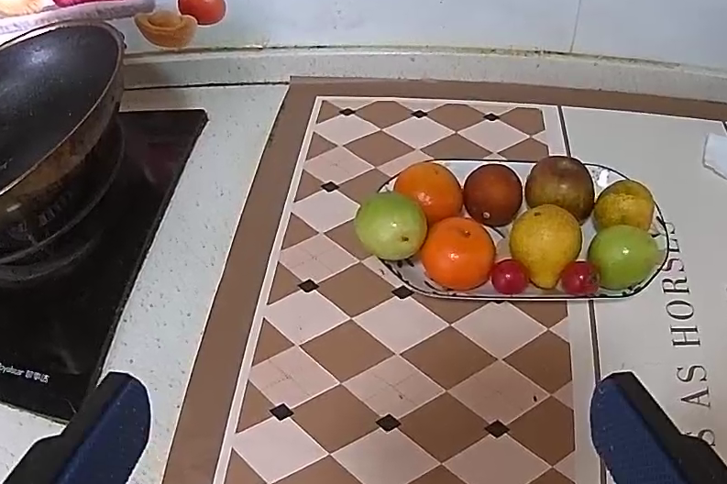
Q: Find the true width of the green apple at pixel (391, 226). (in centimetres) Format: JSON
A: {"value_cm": 5.7}
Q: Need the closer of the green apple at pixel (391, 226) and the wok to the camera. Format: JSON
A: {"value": "green apple"}
